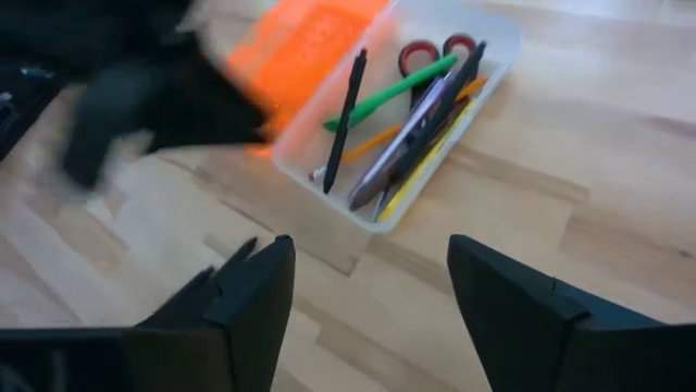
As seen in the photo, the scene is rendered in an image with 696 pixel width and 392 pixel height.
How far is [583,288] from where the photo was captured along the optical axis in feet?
0.793

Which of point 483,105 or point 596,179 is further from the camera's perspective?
point 483,105

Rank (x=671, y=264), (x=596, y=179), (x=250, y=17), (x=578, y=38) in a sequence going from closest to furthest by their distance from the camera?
(x=671, y=264) < (x=596, y=179) < (x=578, y=38) < (x=250, y=17)

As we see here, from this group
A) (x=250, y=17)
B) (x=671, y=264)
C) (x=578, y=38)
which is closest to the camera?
(x=671, y=264)

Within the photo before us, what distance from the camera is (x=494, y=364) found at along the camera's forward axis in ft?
0.271

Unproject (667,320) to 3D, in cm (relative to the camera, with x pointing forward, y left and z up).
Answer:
(22.2, -20.3, -7.8)

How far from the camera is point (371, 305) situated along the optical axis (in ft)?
0.920

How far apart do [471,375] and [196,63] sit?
270 millimetres

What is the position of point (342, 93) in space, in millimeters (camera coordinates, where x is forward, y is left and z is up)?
(363, 4, 106)

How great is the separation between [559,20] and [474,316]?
34.9 cm

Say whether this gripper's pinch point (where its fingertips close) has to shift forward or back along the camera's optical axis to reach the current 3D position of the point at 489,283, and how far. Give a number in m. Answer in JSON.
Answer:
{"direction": "back", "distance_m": 0.026}

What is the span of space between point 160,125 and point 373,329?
20.4cm

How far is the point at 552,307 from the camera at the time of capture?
64 mm

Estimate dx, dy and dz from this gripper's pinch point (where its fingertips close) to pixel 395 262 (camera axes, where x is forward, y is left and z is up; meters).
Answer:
(0.179, -0.030, -0.035)

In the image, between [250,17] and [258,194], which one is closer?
[258,194]

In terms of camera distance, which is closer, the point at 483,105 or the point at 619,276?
the point at 619,276

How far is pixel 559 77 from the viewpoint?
30.6 centimetres

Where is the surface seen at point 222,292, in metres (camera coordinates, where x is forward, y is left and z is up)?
(0.068, 0.024, -0.019)

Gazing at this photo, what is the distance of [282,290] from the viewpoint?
0.088 metres

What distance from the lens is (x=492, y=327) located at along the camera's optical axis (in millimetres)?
83

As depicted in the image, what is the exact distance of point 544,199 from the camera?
10.70 inches

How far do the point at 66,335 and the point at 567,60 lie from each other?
0.379m

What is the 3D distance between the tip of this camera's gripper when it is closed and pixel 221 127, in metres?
0.151

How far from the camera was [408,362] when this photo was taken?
25.7 cm

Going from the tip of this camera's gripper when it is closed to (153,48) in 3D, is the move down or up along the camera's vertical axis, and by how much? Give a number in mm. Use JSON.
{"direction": "up", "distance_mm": 95}

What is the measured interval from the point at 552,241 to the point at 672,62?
179 millimetres

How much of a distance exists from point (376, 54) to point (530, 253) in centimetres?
24.8
